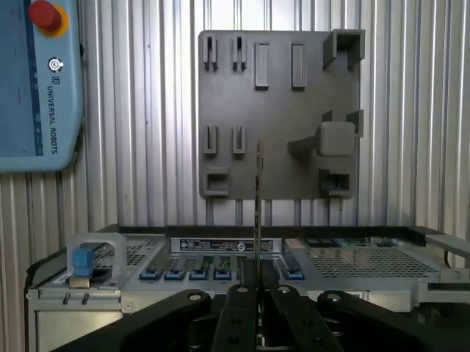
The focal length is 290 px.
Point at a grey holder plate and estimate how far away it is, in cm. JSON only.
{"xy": [272, 86], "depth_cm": 37.2}
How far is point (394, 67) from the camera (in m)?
0.383
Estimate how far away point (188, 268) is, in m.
0.293
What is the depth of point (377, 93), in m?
0.383
